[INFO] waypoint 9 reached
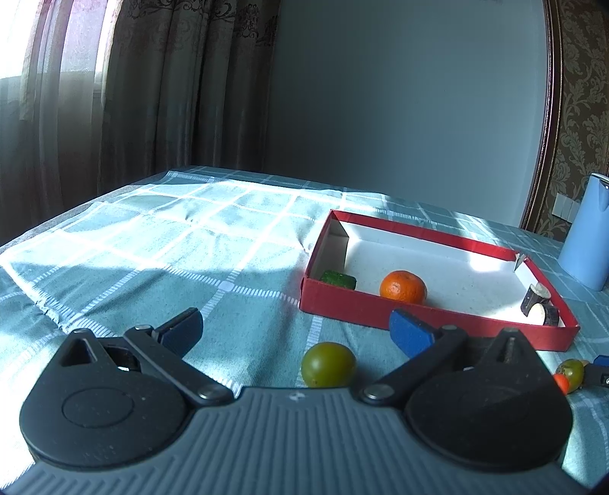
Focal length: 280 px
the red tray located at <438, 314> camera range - 204mm
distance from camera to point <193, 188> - 511mm
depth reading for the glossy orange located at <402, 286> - 233mm
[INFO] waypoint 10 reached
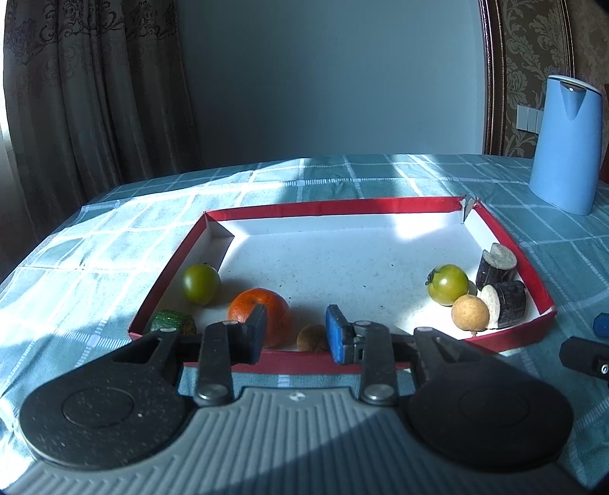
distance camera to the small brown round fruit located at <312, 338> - 169mm
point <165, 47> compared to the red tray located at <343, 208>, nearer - the red tray located at <343, 208>
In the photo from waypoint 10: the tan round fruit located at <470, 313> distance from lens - 168mm
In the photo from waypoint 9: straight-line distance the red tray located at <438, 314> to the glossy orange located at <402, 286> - 42mm
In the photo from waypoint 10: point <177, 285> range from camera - 241mm
